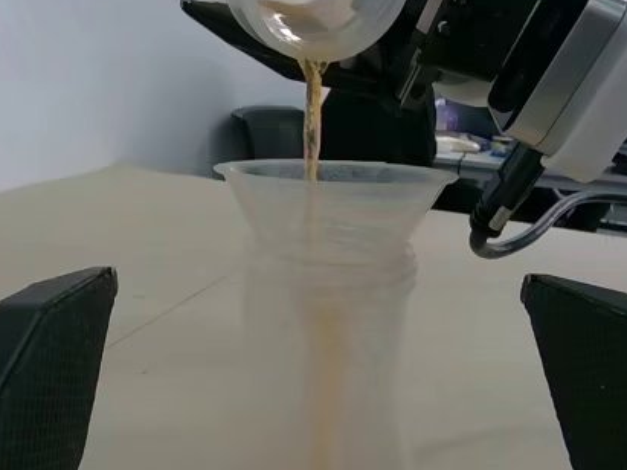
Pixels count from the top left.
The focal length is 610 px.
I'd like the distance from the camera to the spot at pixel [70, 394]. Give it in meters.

Around 0.077 m.

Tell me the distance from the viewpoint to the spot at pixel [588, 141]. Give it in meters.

Around 0.176 m.

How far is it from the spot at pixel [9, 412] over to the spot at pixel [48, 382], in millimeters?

Around 9 mm.

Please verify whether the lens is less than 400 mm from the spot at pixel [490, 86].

Yes.

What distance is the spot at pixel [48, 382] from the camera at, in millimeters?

Around 69 mm.

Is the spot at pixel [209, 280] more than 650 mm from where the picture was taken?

No.

